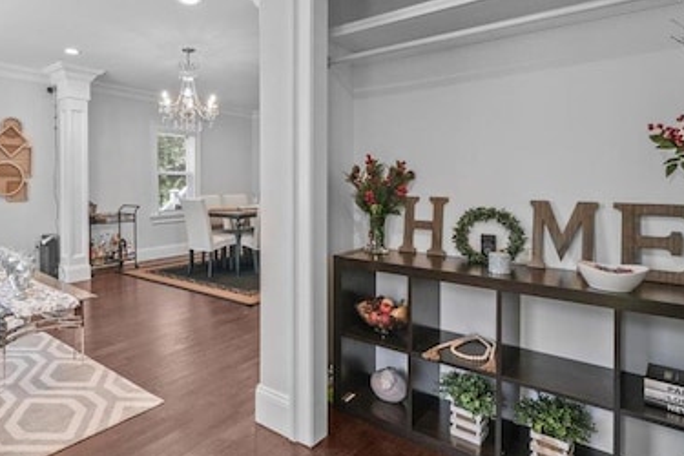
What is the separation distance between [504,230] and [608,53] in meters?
0.87

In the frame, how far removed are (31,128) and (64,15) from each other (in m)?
2.24

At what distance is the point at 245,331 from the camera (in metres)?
3.68

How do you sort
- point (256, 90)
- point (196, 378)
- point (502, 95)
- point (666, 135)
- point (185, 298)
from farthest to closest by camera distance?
point (256, 90) → point (185, 298) → point (196, 378) → point (502, 95) → point (666, 135)

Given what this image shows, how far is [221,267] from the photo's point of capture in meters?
6.08

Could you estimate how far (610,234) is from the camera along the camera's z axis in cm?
217

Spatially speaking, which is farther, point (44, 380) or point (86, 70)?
point (86, 70)

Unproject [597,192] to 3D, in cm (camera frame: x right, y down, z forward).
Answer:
(106, -17, 218)

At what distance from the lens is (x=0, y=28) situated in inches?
127

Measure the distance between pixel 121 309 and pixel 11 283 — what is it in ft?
4.10

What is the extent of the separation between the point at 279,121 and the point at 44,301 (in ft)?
6.69

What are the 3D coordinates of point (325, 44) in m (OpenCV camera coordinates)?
(-0.09, -0.89, 2.08)

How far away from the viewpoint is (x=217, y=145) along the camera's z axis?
7.53 meters

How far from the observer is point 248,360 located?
3.11 meters

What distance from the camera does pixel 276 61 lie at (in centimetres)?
209

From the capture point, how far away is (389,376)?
249 cm

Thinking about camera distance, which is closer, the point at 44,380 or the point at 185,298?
the point at 44,380

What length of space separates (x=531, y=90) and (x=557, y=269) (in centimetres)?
83

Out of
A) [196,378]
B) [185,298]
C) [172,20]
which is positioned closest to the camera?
[196,378]

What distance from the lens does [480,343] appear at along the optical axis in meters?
2.34

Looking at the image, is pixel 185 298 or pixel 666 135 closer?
pixel 666 135

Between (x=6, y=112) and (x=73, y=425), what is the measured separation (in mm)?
4118

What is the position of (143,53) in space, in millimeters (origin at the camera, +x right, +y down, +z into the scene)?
(-2129, -1864, 4250)
